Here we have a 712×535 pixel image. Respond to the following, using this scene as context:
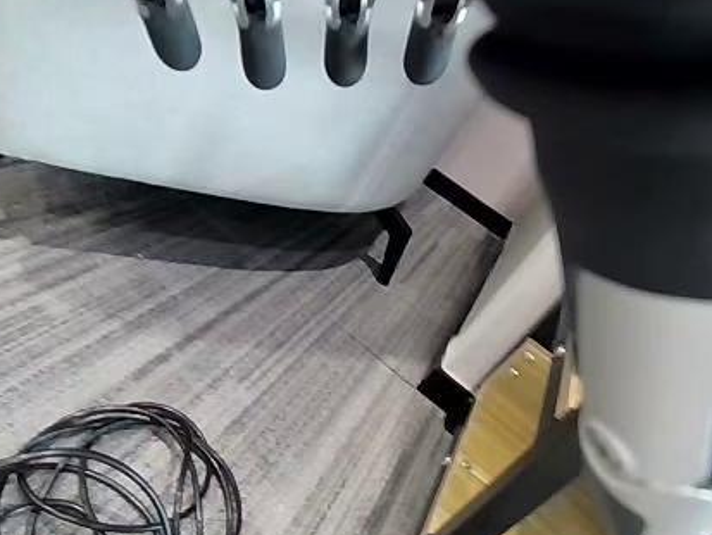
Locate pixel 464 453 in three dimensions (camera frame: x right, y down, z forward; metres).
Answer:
(0.109, 0.189, 0.558)

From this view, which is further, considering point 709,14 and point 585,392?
point 585,392

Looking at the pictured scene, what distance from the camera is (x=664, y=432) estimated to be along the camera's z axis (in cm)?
7.7

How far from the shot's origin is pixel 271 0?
15.0cm

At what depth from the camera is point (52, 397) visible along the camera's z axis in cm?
49.9

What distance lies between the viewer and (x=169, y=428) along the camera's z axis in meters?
0.503

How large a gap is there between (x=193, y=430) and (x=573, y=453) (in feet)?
1.172

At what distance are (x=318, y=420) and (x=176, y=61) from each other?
1.737 feet

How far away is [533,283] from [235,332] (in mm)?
378

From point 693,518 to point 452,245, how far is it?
1.024m

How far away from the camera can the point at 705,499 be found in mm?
82

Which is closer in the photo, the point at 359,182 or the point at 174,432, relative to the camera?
the point at 174,432

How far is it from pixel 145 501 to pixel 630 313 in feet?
1.658

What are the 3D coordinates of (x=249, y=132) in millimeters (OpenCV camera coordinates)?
(-115, -145, 557)

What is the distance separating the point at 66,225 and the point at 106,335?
0.606ft

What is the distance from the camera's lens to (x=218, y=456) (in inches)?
20.34

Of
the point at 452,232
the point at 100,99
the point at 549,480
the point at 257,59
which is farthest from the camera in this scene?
the point at 452,232

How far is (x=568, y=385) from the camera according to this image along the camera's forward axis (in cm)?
40.7

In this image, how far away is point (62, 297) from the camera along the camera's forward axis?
58.2cm

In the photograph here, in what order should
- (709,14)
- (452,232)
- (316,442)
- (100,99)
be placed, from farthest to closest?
(452,232), (316,442), (100,99), (709,14)

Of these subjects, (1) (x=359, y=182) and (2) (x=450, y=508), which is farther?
(1) (x=359, y=182)

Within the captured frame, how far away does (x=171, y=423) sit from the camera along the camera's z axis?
20.00 inches

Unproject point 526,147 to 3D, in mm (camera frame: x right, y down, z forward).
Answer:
(380, -272, 1232)
